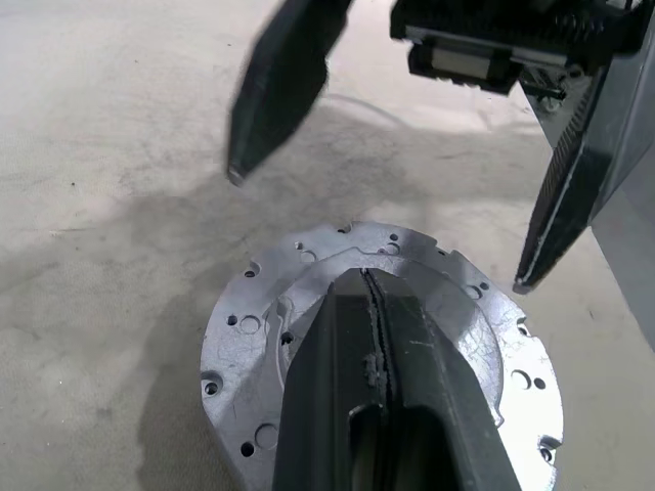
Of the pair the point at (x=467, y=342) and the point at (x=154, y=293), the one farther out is the point at (x=154, y=293).
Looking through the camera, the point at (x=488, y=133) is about 26.6 centimetres away.
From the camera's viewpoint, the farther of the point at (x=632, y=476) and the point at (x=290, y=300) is the point at (x=632, y=476).
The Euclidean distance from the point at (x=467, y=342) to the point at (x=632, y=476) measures 8.2 centimetres.
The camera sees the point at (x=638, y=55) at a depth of 9.0 centimetres.
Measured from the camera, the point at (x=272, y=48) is 10.4 centimetres away.
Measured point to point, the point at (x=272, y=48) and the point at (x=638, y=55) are 8.6 centimetres apart.
